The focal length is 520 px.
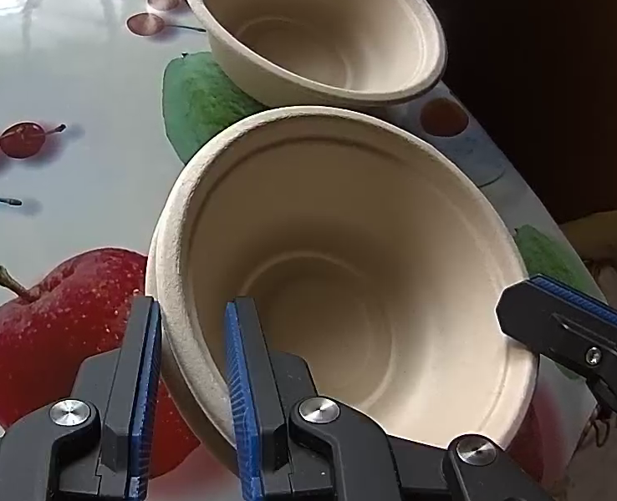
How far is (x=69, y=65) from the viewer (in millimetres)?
204

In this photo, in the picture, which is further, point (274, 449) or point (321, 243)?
point (321, 243)

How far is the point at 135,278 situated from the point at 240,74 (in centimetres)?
9.0

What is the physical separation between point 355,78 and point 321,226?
0.109 meters

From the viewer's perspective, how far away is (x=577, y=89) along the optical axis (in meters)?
0.771

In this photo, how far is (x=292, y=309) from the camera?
0.607ft

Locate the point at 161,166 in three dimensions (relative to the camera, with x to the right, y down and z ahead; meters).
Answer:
(-0.060, -0.034, 0.202)

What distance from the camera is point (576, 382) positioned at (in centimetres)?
25.3

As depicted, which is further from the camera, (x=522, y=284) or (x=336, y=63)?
(x=336, y=63)

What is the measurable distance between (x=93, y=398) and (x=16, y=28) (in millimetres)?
204

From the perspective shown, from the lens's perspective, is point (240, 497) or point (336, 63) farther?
point (336, 63)

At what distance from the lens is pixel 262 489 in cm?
7.2

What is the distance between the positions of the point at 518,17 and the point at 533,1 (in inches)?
1.64

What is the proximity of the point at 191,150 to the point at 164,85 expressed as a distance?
38 mm

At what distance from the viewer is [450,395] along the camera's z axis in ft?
0.557

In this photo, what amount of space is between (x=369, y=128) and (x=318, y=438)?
4.87 inches

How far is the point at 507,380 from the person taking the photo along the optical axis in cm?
15.8

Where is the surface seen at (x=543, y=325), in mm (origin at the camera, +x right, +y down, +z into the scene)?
(75, 25, 150)

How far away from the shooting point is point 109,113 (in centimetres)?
20.3

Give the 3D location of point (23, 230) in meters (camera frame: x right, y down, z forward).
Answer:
(-0.102, -0.006, 0.165)

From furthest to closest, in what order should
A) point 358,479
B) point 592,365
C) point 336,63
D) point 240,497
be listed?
point 336,63
point 240,497
point 592,365
point 358,479

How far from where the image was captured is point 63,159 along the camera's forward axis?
18.4 cm

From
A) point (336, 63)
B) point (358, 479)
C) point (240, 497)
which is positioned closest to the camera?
point (358, 479)
